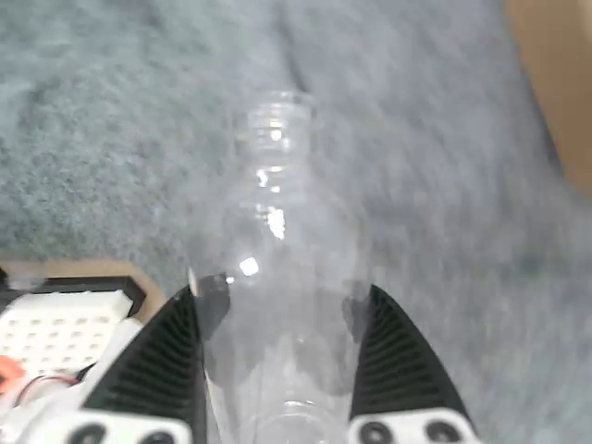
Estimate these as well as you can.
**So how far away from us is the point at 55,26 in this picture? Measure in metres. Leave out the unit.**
0.152

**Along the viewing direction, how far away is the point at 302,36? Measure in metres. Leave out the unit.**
0.153

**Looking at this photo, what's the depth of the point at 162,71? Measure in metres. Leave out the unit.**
0.158

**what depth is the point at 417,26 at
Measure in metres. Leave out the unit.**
0.152

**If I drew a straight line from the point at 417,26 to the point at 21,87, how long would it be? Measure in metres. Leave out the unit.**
0.153

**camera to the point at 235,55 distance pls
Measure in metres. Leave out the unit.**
0.156

